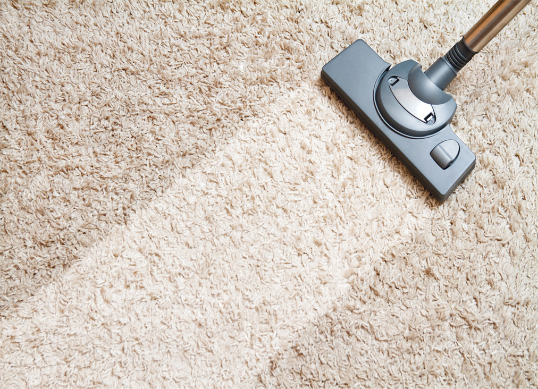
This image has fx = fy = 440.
How long is the gray plastic housing seen at (408, 149) in actual size? -> About 26.9cm.
Jaw opening for the black rubber trim? -> About 3.5cm.
How far is the black rubber trim from me, looking through this camera? -> About 61.0cm.
